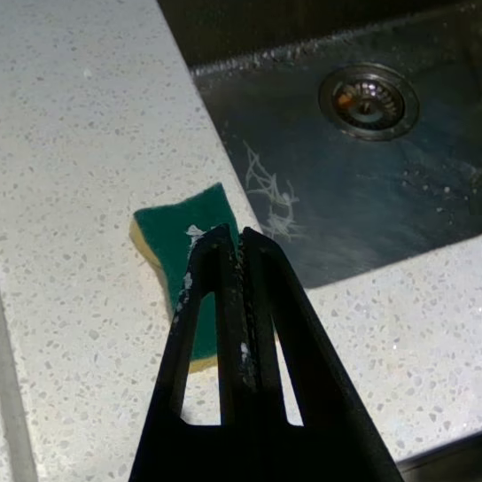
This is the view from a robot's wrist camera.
Which statement about distance from the camera is false: the drain is nearer or the sponge is nearer?
A) the sponge is nearer
B) the drain is nearer

B

If someone who confuses left with right were asked to point at the object on the left here, which would they point at, the sponge or the drain?
A) the sponge
B) the drain

B

If this photo were flipped horizontally, which side of the sponge would the drain appear on, right or left?
A) left
B) right

A

If two balls were rolled at equal speed straight from the camera, one to the drain and one to the sponge, which object would be hit first, the sponge or the drain?
A) the sponge
B) the drain

A

